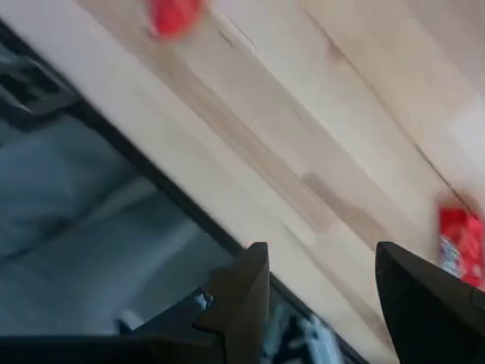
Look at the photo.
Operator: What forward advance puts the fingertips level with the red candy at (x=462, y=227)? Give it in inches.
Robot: 5.2
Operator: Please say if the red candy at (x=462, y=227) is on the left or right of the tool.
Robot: right
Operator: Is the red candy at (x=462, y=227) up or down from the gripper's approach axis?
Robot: down
